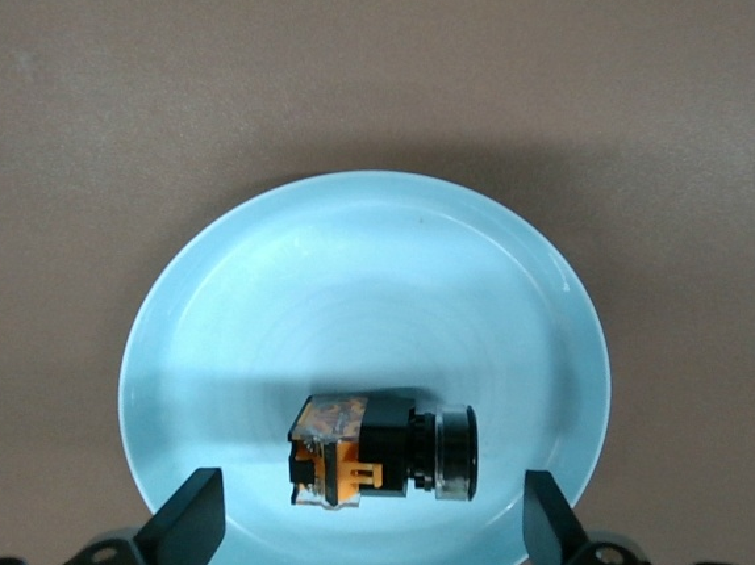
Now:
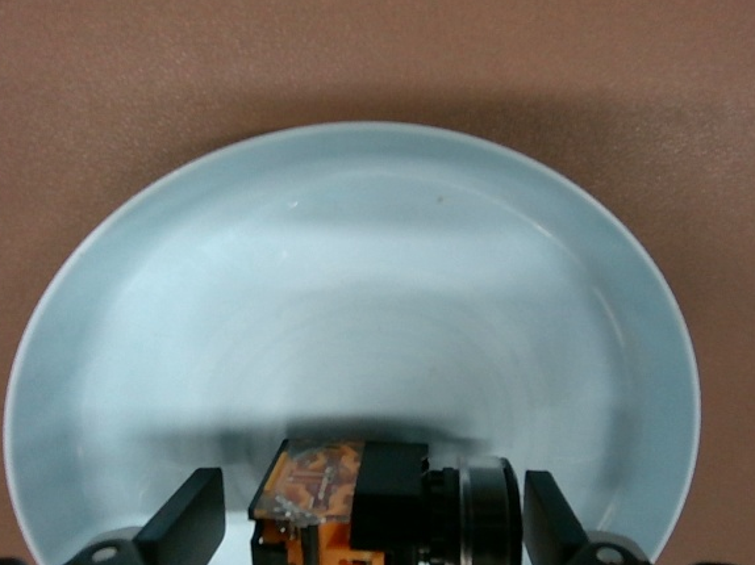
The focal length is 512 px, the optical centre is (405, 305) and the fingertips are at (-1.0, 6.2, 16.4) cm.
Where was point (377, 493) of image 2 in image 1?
[377, 426]
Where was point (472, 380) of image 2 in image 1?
[446, 351]
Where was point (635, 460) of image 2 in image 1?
[568, 413]
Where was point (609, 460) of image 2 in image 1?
[550, 413]
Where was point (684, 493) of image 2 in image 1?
[602, 438]
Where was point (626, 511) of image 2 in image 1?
[564, 453]
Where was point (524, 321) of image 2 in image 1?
[483, 308]
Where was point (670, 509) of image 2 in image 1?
[593, 448]
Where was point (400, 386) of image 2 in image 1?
[393, 356]
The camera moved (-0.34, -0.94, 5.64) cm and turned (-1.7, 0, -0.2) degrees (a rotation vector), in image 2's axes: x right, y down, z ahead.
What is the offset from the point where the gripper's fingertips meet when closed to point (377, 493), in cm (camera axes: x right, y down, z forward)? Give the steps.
Match in image 1: (377, 426)
Lens distortion: small
With the camera's turn undone = (377, 426) rotated by (1.7, 0, 0.2) degrees = (377, 410)
Shift in y = 410 - 493 = -83 px
Pixels from centre = 410 - 305 = 105 px
Depth = (focal length * move down - pixels from centre * move ahead) / shift = (512 * (-0.94) - 105 * 5.64) / (-83) = (-481.28 - 592.2) / (-83) = -1073.48 / (-83) = 12.9 cm
Right of the camera = (x - centre x) * depth / focal length = (377 - 405) * 12.9 / 512 = -0.7 cm
Down from the camera = (y - centre y) * depth / focal length = (493 - 305) * 12.9 / 512 = 4.7 cm
From the fingertips = (right, down, depth) - fingertips = (-0.7, 4.7, 12.9) - (-1.0, 6.2, 16.4) = (0.3, -1.5, -3.5) cm
Between the fingers? maybe
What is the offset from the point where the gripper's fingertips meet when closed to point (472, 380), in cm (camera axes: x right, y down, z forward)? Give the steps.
Match in image 1: (446, 351)
Lens distortion: small
With the camera's turn undone = (446, 351) rotated by (1.7, 0, 0.2) degrees = (446, 336)
Shift in y = 336 - 380 = -44 px
Pixels from centre = 336 - 305 = 31 px
Depth = (focal length * move down - pixels from centre * move ahead) / shift = (512 * (-0.94) - 31 * 5.64) / (-44) = (-481.28 - 174.84) / (-44) = -656.12 / (-44) = 14.9 cm
Right of the camera = (x - centre x) * depth / focal length = (472 - 405) * 14.9 / 512 = 1.9 cm
Down from the camera = (y - centre y) * depth / focal length = (380 - 305) * 14.9 / 512 = 2.2 cm
From the fingertips = (right, down, depth) - fingertips = (1.9, 2.2, 14.9) - (-1.0, 6.2, 16.4) = (2.9, -4.0, -1.5) cm
Between the fingers? no
